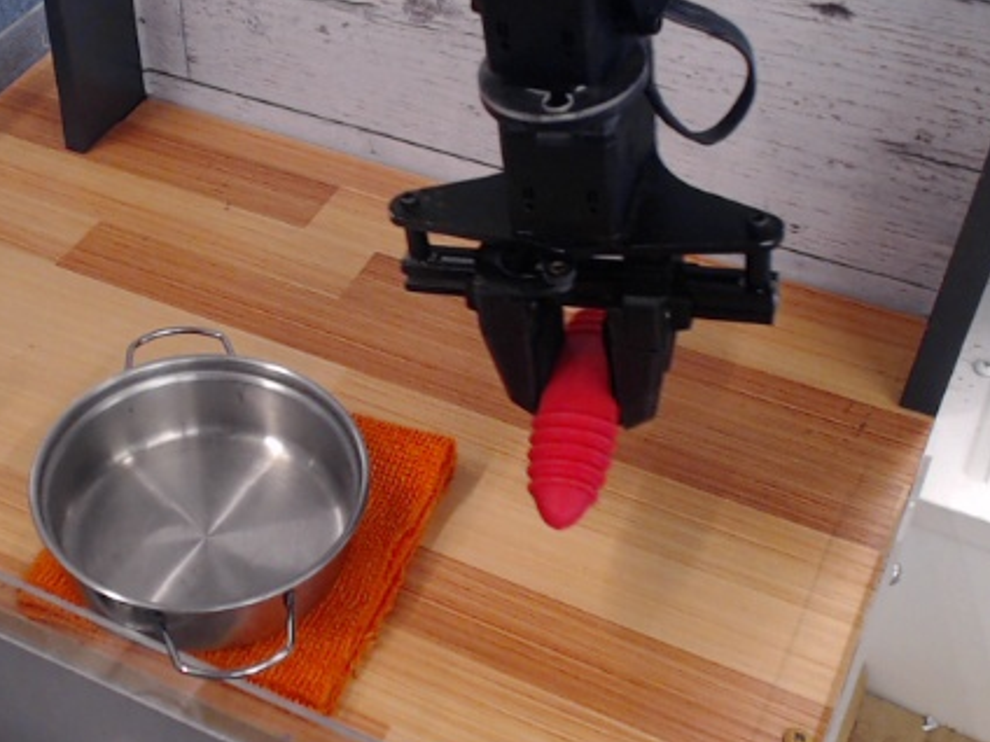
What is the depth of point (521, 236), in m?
0.368
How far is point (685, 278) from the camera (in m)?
0.372
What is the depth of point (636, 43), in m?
0.341
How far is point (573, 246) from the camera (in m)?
0.362
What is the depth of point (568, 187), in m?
0.351
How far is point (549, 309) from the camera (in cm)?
40.9
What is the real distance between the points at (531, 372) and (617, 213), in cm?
6.2
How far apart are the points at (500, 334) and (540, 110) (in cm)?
8.0
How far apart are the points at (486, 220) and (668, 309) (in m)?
0.053
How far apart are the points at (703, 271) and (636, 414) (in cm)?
4.8
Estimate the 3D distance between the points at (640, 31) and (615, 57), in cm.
0.9
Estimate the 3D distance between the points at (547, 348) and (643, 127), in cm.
7.4
